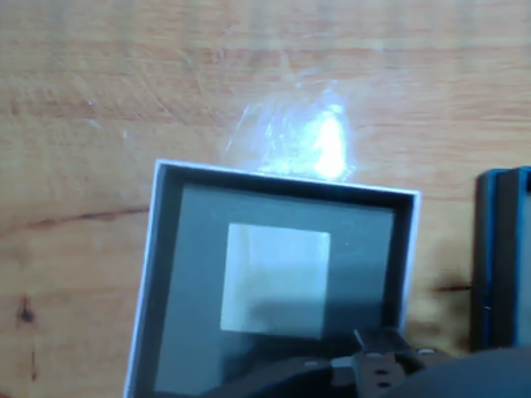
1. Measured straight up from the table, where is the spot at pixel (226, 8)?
Its height is 0.0 cm.
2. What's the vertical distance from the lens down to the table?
It's 40.4 cm up.
